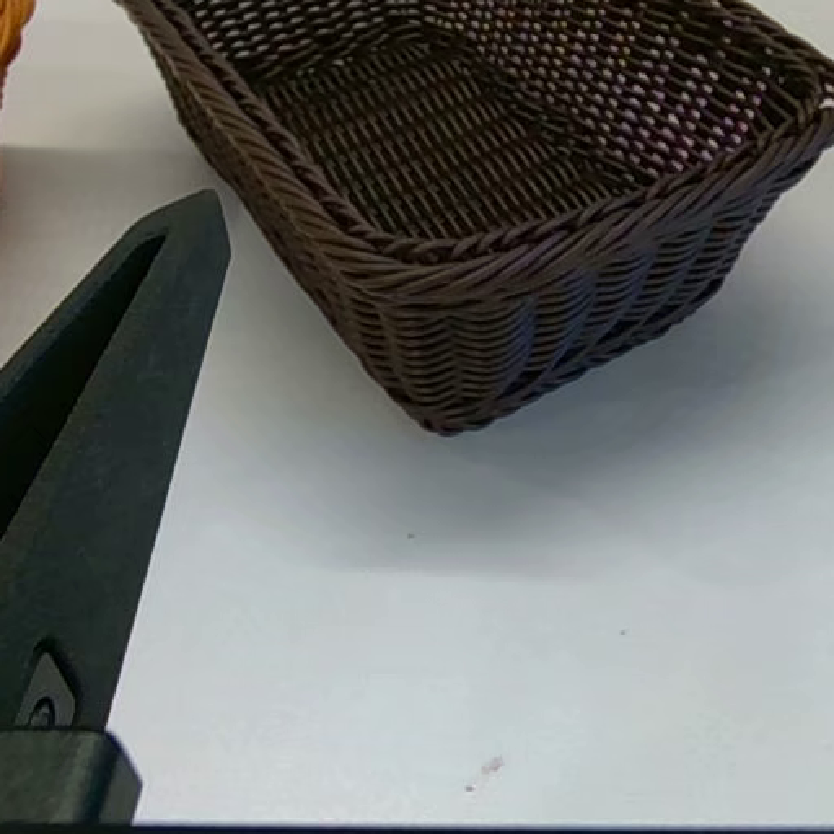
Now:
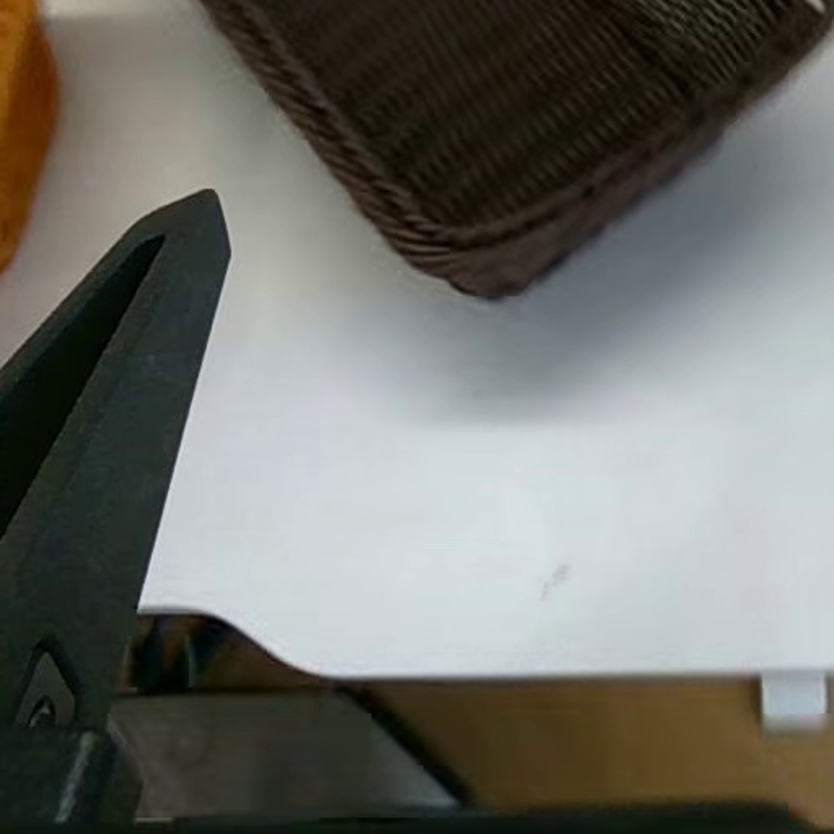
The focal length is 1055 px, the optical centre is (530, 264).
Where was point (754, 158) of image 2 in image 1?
[751, 323]
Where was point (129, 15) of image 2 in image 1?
[90, 150]
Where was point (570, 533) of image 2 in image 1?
[509, 711]
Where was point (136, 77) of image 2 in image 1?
[79, 198]
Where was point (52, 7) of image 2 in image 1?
[12, 136]
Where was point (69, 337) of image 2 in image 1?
on the gripper
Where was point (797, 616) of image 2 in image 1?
out of view
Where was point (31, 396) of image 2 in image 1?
on the gripper
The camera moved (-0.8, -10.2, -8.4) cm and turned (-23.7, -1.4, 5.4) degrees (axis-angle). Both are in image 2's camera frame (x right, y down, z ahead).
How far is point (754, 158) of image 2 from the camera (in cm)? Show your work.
Match in image 1: (751, 323)
Lens distortion: small
Without the rotation = (751, 323) rotated by (23.7, 1.4, -5.4) degrees = (778, -156)
Parallax in y = -156 - 158 = -314 px
Pixels from centre = -156 - 264 = -420 px
Depth = (focal length * move down - pixels from centre * move ahead) / parallax = (1055 * (-10.2) - (-420) * (-8.4)) / (-314) = (-10761 - 3528) / (-314) = -14289 / (-314) = 45.5 cm
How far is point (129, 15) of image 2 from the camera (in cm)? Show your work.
Match in image 1: (90, 150)
Lens distortion: small
Without the rotation = (90, 150) rotated by (23.7, 1.4, -5.4) degrees = (31, -287)
Parallax in y = -287 - 15 = -302 px
Pixels from centre = -287 - 264 = -551 px
Depth = (focal length * move down - pixels from centre * move ahead) / parallax = (1055 * (-10.2) - (-551) * (-8.4)) / (-302) = (-10761 - 4628.4) / (-302) = -15389.4 / (-302) = 51.0 cm
